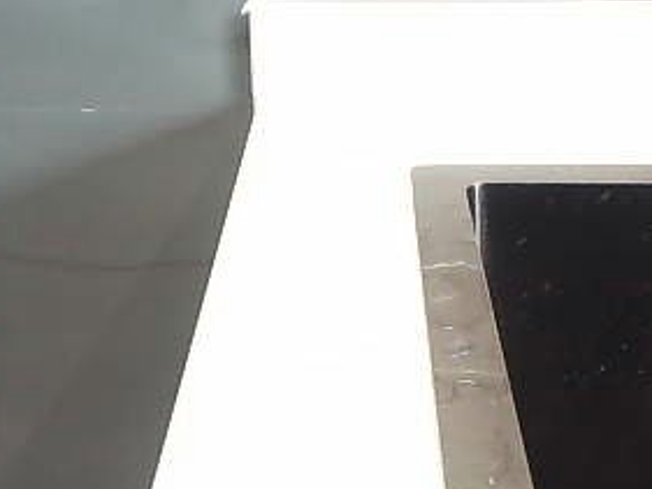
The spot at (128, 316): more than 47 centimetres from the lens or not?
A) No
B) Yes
B) Yes
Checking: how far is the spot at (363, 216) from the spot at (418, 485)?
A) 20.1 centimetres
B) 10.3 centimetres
A) 20.1 centimetres
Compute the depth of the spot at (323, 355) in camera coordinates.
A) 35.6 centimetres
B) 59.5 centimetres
A) 35.6 centimetres
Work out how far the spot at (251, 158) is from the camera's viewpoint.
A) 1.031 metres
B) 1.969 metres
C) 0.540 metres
C) 0.540 metres
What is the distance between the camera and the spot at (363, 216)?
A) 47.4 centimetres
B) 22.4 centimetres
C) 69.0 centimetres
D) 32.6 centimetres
A) 47.4 centimetres
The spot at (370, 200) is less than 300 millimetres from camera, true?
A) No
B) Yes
A) No
